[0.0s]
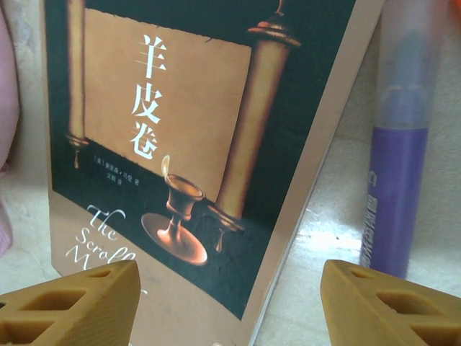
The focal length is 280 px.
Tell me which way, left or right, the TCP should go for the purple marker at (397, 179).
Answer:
right
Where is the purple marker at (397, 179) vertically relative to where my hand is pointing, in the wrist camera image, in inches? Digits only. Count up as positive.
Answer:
1.2
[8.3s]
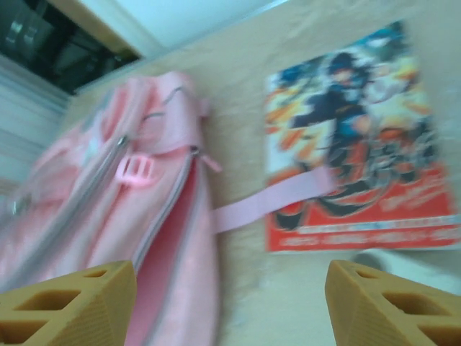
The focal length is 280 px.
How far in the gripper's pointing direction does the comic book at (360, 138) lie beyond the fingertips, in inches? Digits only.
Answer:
6.6
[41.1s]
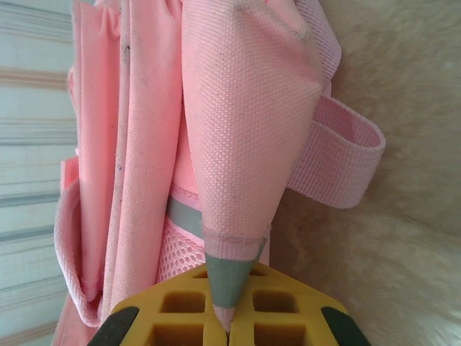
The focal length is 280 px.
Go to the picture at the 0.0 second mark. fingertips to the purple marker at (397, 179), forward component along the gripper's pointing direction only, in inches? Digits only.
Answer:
0.4
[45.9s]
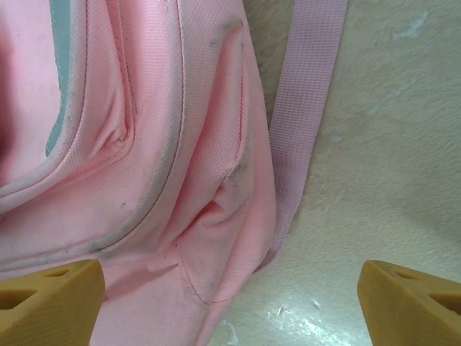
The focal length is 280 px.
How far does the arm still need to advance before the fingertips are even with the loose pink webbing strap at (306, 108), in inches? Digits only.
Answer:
2.6
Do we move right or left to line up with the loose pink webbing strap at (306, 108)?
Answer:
right
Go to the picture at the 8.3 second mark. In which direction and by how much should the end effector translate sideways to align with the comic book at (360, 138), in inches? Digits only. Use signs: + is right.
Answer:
4.4
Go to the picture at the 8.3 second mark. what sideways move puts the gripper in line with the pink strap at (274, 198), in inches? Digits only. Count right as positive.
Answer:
1.6
